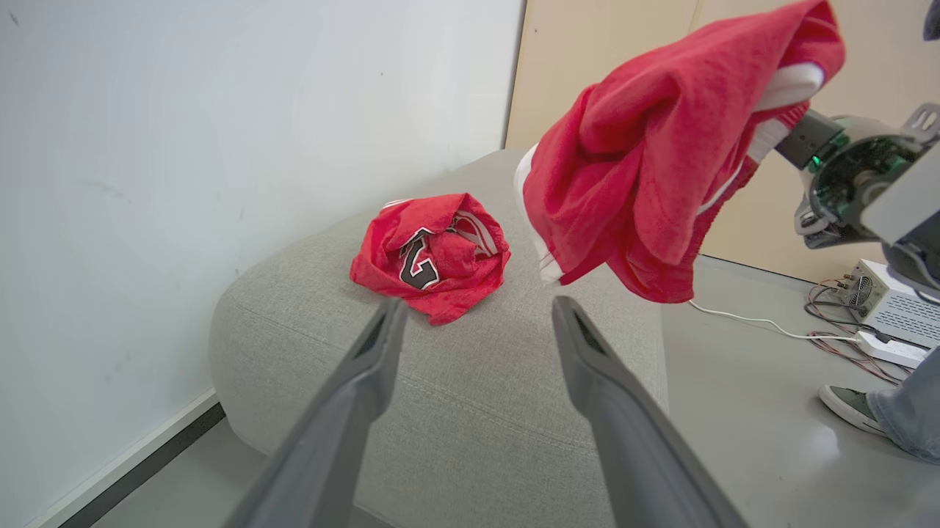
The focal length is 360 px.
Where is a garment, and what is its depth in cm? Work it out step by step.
Position in the image: (432, 257)
Edge pixels: (375, 218), (498, 286)
Apparent span = sqrt((498 - 375)**2 + (286 - 218)**2) = 141 px
True span ~ 16.4 cm
Depth = focal length * true span / apparent span = 360 * 16.4 / 141 = 41.9 cm
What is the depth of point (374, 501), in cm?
41.0
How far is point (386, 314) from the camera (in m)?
0.099
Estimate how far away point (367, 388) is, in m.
0.080
